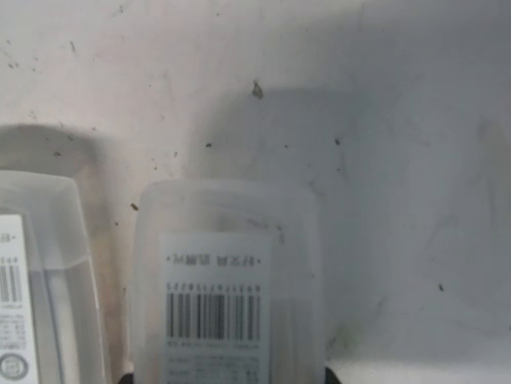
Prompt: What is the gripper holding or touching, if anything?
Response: The gripper's dark tips are on either side of the middle translucent case, but it's not clear whether they touch it.

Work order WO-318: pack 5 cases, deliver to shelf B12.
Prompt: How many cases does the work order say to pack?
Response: The work order says to pack 5 cases.

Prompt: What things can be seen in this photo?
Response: Two translucent plastic cases with barcode labels

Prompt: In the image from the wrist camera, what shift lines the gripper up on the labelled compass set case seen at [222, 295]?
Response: 0.0 inches right; 1.6 inches up

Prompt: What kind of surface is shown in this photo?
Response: A dirty whitish surface with dark specks

